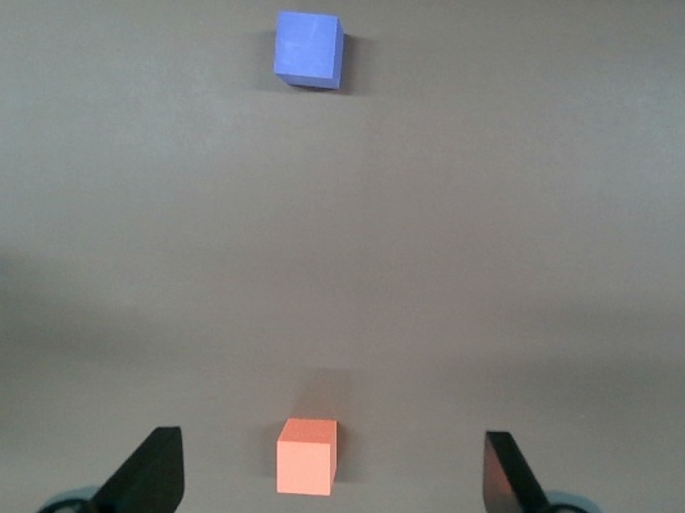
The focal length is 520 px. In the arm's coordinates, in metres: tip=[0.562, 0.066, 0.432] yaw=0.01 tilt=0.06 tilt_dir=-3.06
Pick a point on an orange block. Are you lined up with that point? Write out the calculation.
Orange block: at (305, 457)
Spot straight below the gripper: (380, 260)
Gap right in the image ≈ -0.084 m
Gap up in the image ≈ -0.216 m
Image right, in the arm's axes = (cos(yaw), sin(yaw)) = (cos(0.01), sin(0.01)) = (1.000, 0.010)
Image up, in the arm's axes = (-sin(yaw), cos(yaw)) = (-0.010, 1.000)
Move = gap right × image right + gap up × image up = -0.084 × (1.000, 0.010) + (-0.216) × (-0.010, 1.000) = (-0.082, -0.217) m
Target = tip + move = (0.562, 0.066) + (-0.082, -0.217) = (0.480, -0.151) m
Length of the move = √((-0.082)² + (-0.217)²) = 0.232 m
Lined up (within 0.02 m)? 0.232 ≥ 0.02, so no
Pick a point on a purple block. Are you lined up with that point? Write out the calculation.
Purple block: at (309, 47)
Spot straight below the gripper: (380, 260)
Gap right in the image ≈ -0.067 m
Gap up in the image ≈ 0.221 m
Image right, in the arm's axes = (cos(yaw), sin(yaw)) = (cos(0.01), sin(0.01)) = (1.000, 0.010)
Image up, in the arm's axes = (-sin(yaw), cos(yaw)) = (-0.010, 1.000)
Move = gap right × image right + gap up × image up = -0.067 × (1.000, 0.010) + 0.221 × (-0.010, 1.000) = (-0.069, 0.220) m
Target = tip + move = (0.562, 0.066) + (-0.069, 0.220) = (0.493, 0.286) m
Length of the move = √((-0.069)² + 0.220²) = 0.231 m
Lined up (within 0.02 m)? 0.231 ≥ 0.02, so no
